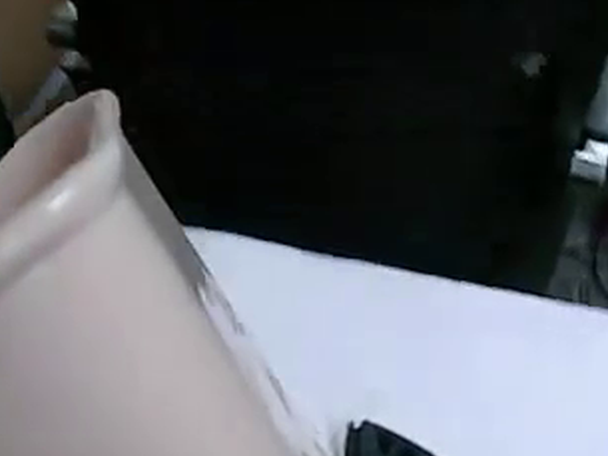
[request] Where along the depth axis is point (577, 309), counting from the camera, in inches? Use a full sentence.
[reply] The distance between the lens and point (577, 309) is 18.8 inches.
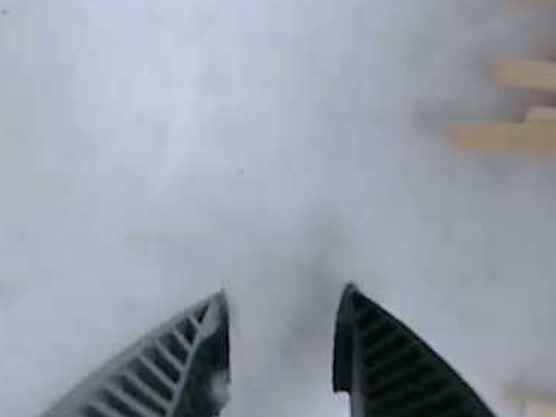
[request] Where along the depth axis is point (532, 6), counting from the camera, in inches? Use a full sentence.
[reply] The distance between the lens and point (532, 6) is 5.5 inches.
